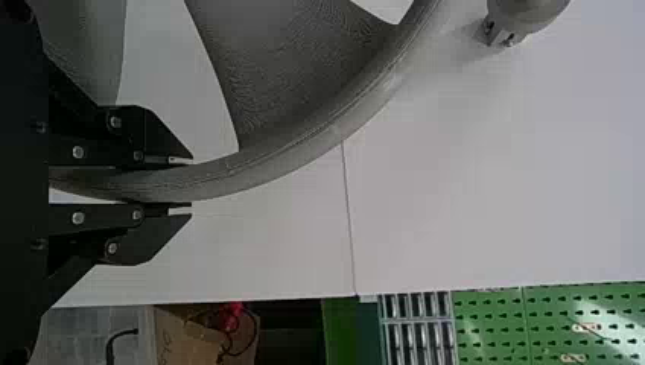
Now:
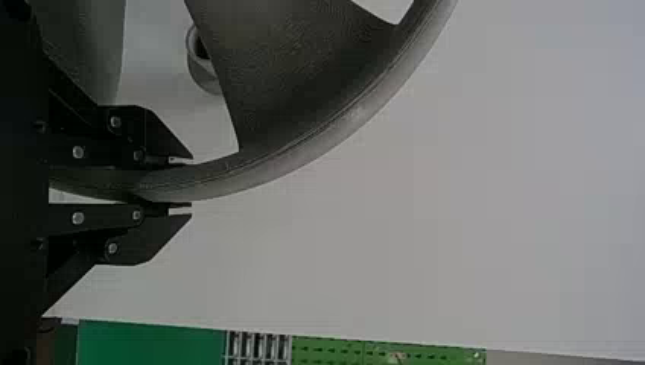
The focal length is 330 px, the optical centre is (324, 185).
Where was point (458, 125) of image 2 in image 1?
out of view
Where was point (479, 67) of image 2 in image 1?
out of view
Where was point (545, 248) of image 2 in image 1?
out of view
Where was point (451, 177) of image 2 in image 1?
out of view
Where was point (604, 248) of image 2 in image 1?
out of view
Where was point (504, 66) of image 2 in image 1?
out of view
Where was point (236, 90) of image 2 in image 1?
moved
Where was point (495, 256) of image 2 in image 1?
out of view
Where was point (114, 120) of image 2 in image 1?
on the gripper
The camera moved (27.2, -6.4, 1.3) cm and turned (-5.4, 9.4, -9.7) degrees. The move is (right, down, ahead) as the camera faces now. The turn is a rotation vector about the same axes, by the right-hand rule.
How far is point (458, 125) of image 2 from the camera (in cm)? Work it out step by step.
Same point in image 1: out of view, so can't triangulate
Depth ≈ 38.5 cm
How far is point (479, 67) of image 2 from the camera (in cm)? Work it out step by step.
Same point in image 1: out of view, so can't triangulate
Depth ≈ 38.4 cm
